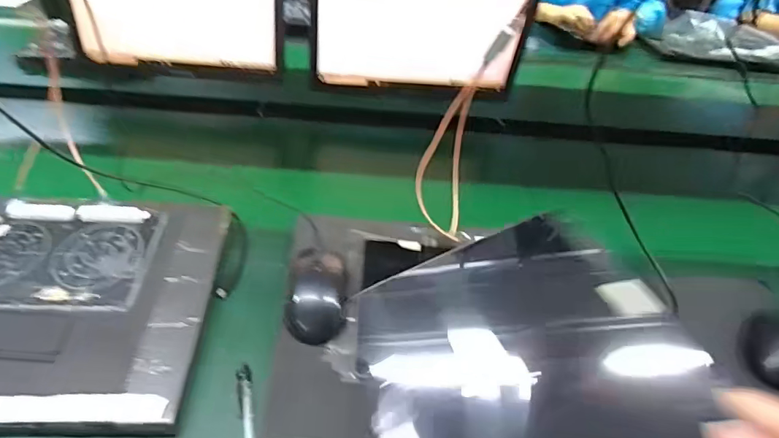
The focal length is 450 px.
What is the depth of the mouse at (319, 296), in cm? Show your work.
Endpoints: (318, 248), (313, 345)
True span ≈ 10.4 cm
Span in the image = √((318 − 313)² + (345 − 248)²) = 97 px
Depth = focal length × true span / span in the image = 450 × 10.4 / 97 = 48.2 cm
